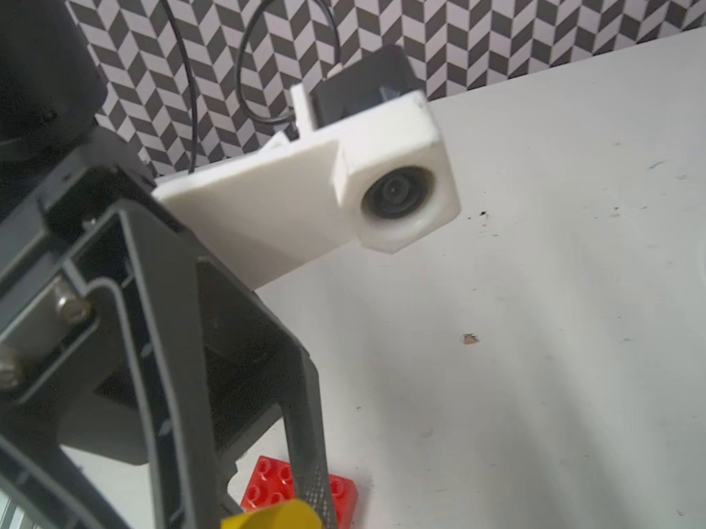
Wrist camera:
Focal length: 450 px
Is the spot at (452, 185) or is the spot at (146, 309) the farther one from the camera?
the spot at (452, 185)
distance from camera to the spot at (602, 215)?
15.4 inches
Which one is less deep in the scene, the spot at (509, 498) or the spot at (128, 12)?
the spot at (509, 498)
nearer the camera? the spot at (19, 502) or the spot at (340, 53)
the spot at (19, 502)
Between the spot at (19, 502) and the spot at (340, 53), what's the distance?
22.2 inches
